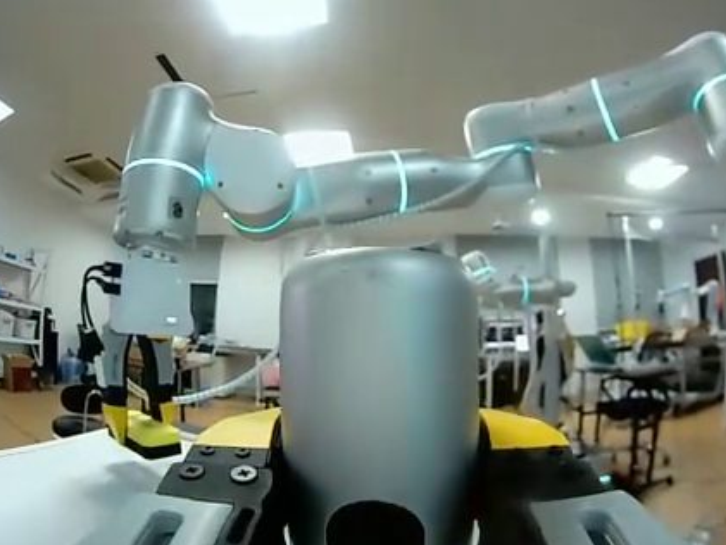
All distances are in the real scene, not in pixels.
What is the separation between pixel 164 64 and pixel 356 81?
1.38 meters

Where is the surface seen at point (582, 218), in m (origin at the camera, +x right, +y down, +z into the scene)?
(3.059, -0.747, 4.425)

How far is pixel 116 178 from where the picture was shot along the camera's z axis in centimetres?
349.6

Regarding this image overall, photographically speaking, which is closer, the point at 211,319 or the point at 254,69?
the point at 254,69

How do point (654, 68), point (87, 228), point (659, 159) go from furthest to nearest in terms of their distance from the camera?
1. point (87, 228)
2. point (659, 159)
3. point (654, 68)

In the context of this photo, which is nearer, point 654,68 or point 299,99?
point 654,68

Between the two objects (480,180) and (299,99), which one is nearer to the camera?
(480,180)

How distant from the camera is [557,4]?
1419 millimetres

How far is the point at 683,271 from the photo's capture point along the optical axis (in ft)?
12.54

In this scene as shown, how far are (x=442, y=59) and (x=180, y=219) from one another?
2268 millimetres

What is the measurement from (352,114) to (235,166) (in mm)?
2598

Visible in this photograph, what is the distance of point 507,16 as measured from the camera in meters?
1.60

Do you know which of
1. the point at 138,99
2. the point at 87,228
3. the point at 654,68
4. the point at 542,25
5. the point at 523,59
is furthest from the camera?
the point at 87,228

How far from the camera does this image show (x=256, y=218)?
40.9 centimetres

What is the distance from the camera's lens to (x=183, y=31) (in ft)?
5.54

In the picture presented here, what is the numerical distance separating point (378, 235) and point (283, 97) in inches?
120.30

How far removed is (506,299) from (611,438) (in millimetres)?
1649

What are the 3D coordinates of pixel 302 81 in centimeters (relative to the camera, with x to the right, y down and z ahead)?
(-44.3, -133.1, 229.7)

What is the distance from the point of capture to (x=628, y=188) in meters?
3.47

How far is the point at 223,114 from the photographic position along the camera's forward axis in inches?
103.05

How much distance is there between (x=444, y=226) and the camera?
197.33 inches

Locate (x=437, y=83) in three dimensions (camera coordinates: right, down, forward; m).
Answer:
(0.509, -1.335, 2.297)

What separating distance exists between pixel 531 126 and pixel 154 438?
24.57 inches
